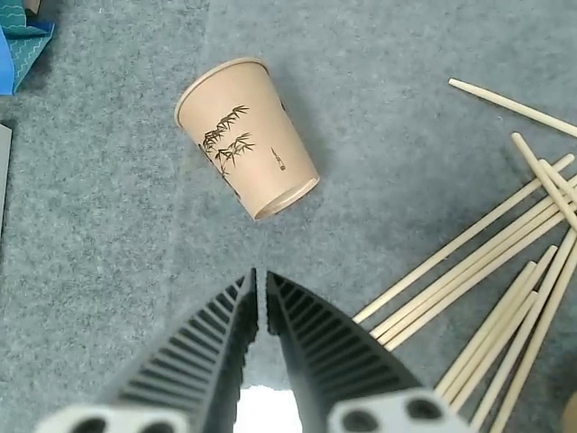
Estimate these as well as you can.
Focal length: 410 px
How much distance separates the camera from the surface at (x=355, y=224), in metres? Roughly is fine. 0.29 metres.
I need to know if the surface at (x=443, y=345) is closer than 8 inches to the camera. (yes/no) No.
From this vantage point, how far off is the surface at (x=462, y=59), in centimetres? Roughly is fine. 30 centimetres.
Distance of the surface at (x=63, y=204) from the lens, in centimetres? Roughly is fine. 33 centimetres.
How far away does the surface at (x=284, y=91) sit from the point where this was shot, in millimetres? 319 millimetres.
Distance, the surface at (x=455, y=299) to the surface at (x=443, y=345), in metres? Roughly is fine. 0.03 metres.
